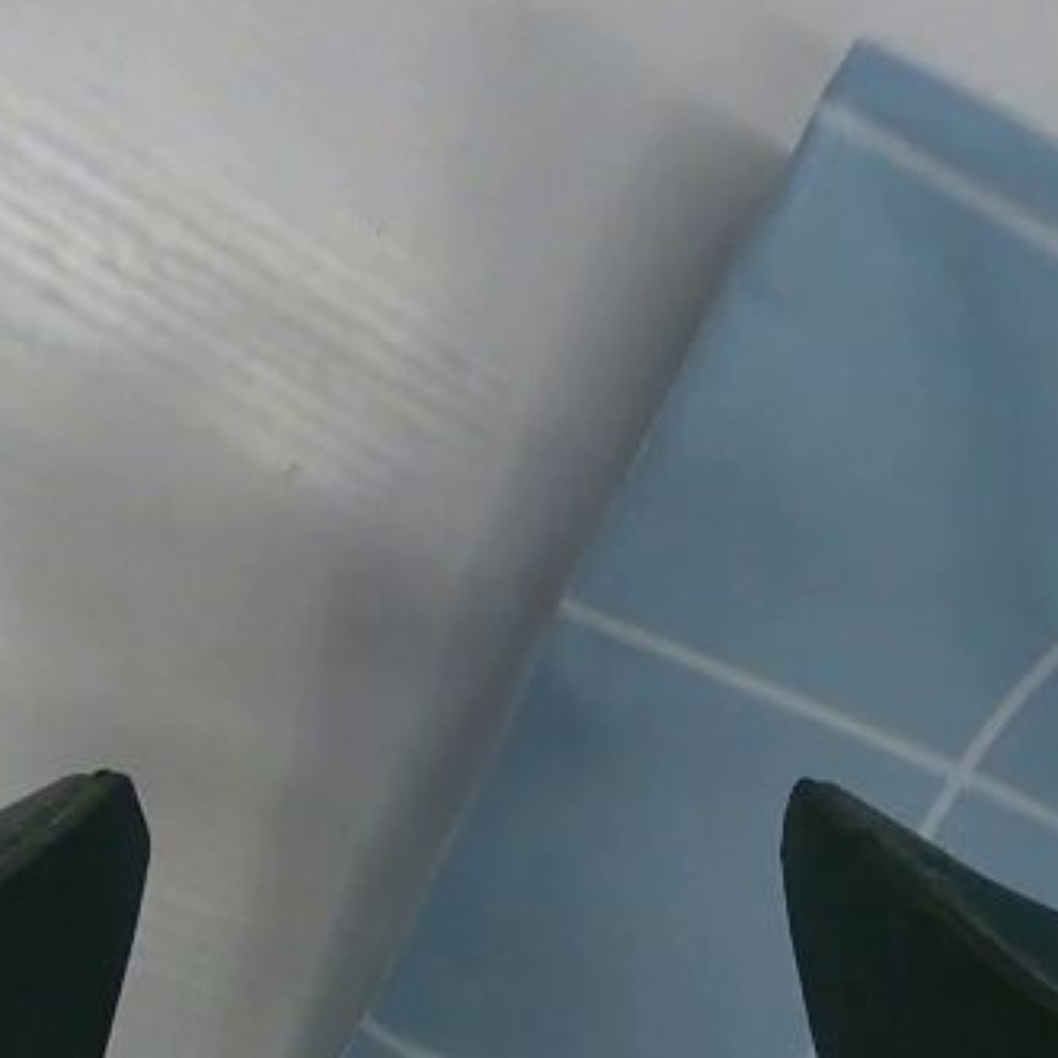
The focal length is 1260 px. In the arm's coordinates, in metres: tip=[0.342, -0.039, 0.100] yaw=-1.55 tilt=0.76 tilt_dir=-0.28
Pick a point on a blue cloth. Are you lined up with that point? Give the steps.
Blue cloth: pixel (1053, 519)
Going straight down, the gripper lands at: (351, 669)
Offset right in the image ≈ 0.114 m
Offset up in the image ≈ 0.030 m
Image right, in the arm's axes = (cos(yaw), sin(yaw)) = (cos(-1.55), sin(-1.55)) = (0.021, -1.000)
Image up, in the arm's axes = (-sin(yaw), cos(yaw)) = (1.000, 0.021)
Move = offset right · image right + offset up · image up = 0.114 · (0.021, -1.000) + 0.030 · (1.000, 0.021) = (0.032, -0.113) m
New position = tip + move = (0.342, -0.039) + (0.032, -0.113) = (0.374, -0.152) m
Length of the move = √(0.032² + (-0.113)²) = 0.117 m
Lined up (within 0.02 m)? 0.117 ≥ 0.02, so no
